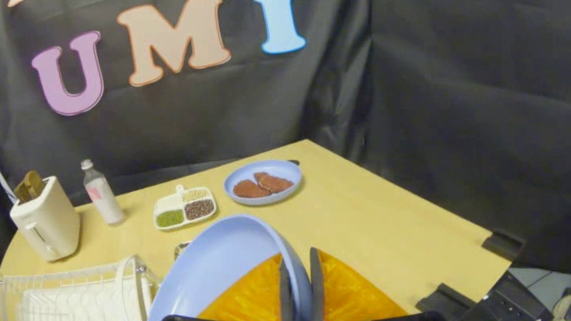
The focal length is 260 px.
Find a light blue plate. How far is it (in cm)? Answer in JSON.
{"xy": [281, 170], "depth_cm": 72.3}
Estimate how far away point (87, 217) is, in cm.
54.2
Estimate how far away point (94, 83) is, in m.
0.659
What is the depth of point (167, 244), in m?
0.468
